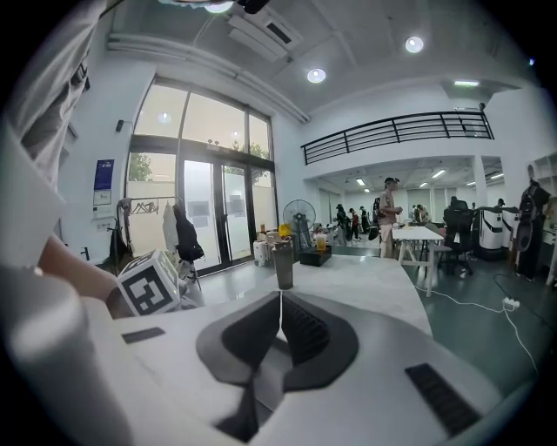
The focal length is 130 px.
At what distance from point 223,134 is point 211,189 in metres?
1.47

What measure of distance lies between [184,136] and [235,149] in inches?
49.49

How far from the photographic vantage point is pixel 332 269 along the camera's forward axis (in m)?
0.73

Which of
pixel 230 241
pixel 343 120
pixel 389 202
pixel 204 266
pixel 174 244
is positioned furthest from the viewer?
pixel 343 120

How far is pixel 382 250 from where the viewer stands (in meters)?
2.07

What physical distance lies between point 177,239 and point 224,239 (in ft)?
4.05

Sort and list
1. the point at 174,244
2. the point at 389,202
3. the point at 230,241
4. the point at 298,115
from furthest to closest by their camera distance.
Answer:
the point at 298,115
the point at 230,241
the point at 389,202
the point at 174,244

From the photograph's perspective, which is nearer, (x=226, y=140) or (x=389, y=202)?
(x=389, y=202)

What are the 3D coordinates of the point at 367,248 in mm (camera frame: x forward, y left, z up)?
(3852, -2843, -758)

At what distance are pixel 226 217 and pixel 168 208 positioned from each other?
130.9 cm

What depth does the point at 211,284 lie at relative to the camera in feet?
7.02

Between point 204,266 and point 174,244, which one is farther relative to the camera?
point 204,266

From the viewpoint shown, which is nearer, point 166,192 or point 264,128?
point 166,192

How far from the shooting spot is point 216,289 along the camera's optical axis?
1.96 metres

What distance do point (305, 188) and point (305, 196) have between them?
292 mm

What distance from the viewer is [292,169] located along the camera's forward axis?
417.0 cm

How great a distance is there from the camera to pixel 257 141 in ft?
11.58

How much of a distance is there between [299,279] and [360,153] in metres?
4.21

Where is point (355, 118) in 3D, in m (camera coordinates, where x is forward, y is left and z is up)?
(3.195, -2.376, 3.424)

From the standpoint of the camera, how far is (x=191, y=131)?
218.5 centimetres

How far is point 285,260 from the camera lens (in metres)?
0.55

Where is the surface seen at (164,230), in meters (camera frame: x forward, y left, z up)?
(1.733, 1.898, -0.077)

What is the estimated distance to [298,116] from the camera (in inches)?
158.05
